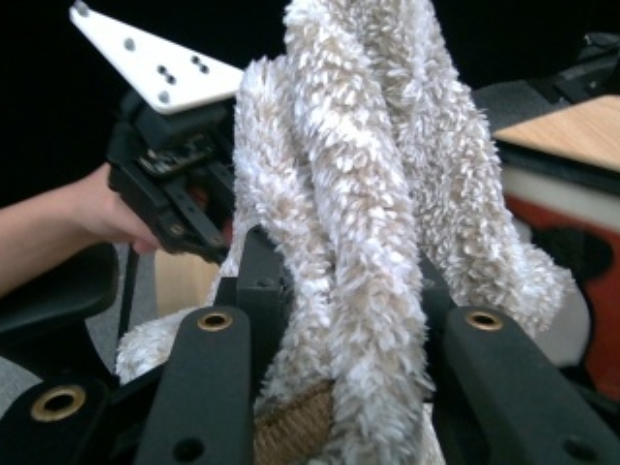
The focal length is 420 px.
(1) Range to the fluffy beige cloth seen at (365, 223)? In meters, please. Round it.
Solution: ~0.08 m
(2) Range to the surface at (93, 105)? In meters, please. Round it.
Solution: ~1.07 m
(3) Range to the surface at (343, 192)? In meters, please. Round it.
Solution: ~0.08 m
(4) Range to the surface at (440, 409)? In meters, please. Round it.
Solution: ~0.07 m
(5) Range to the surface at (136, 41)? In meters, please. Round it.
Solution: ~0.20 m
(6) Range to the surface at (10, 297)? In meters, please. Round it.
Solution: ~0.35 m
